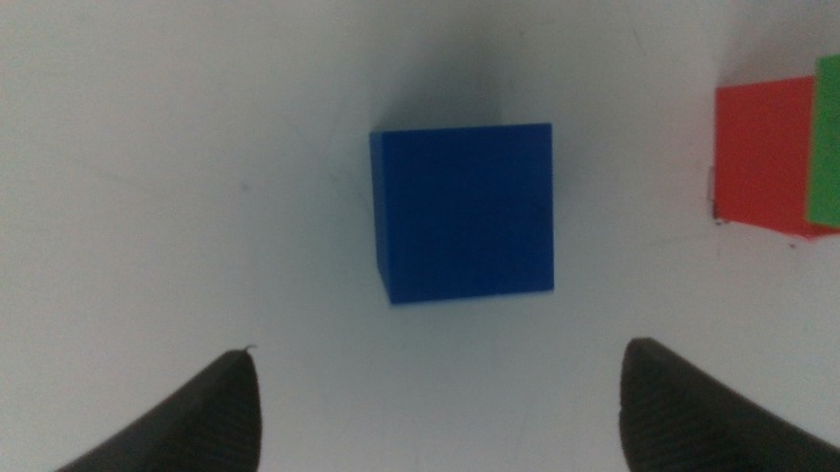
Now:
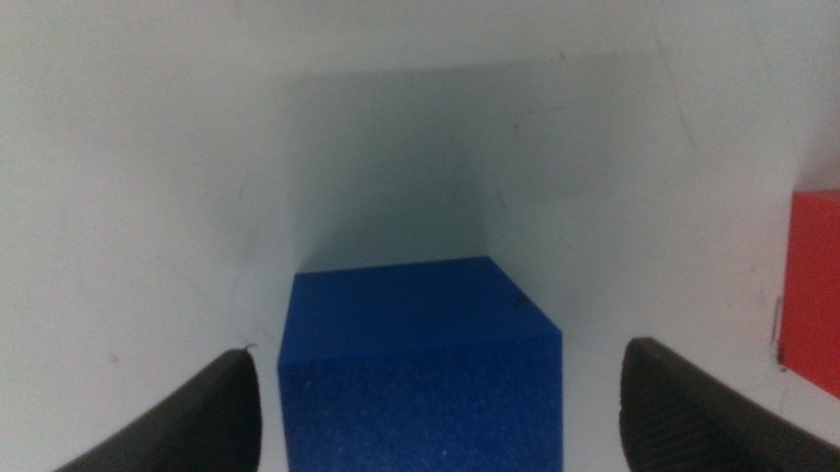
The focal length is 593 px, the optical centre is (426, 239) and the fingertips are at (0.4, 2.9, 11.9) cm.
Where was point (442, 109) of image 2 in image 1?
[472, 19]
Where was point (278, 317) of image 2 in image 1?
[356, 163]
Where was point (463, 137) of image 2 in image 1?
[486, 39]
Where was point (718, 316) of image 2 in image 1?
[667, 179]
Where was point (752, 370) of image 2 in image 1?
[696, 223]
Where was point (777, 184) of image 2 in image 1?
[703, 81]
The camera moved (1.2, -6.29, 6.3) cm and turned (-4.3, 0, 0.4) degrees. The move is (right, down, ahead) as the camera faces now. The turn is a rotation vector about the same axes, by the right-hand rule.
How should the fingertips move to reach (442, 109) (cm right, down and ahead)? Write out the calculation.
Same point in image 1: (472, 19)
Lens distortion: small
Corrected for the turn = (472, 19) rotated by (4.3, 0, -0.4) degrees = (472, -34)
Shift in y = -34 - 109 = -143 px
Pixels from centre = -34 - 239 = -273 px
Depth = (focal length * move down - pixels from centre * move ahead) / shift = (593 * (-6.29) - (-273) * 6.3) / (-143) = (-3729.97 - (-1719.9)) / (-143) = -2010.07 / (-143) = 14.1 cm
Right of the camera = (x - centre x) * depth / focal length = (442 - 426) * 14.1 / 593 = 0.4 cm
Down from the camera = (y - centre y) * depth / focal length = (109 - 239) * 14.1 / 593 = -3.1 cm
From the fingertips = (right, down, depth) - fingertips = (0.4, -3.1, 14.1) - (0.4, 2.9, 11.9) = (0.0, -6.0, 2.2) cm
Would the fingertips close on that exact spot? no
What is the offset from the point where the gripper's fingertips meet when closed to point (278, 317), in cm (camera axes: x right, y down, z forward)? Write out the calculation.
Same point in image 1: (356, 163)
Lens distortion: small
Corrected for the turn = (356, 163) rotated by (4.3, 0, -0.4) degrees = (354, 118)
Shift in y = 118 - 317 = -199 px
Pixels from centre = 118 - 239 = -121 px
Depth = (focal length * move down - pixels from centre * move ahead) / shift = (593 * (-6.29) - (-121) * 6.3) / (-199) = (-3729.97 - (-762.3)) / (-199) = -2967.67 / (-199) = 14.9 cm
Right of the camera = (x - centre x) * depth / focal length = (278 - 426) * 14.9 / 593 = -3.7 cm
Down from the camera = (y - centre y) * depth / focal length = (317 - 239) * 14.9 / 593 = 2.0 cm
From the fingertips = (right, down, depth) - fingertips = (-3.7, 2.0, 14.9) - (0.4, 2.9, 11.9) = (-4.1, -0.9, 3.0) cm
Would the fingertips close on that exact spot? no
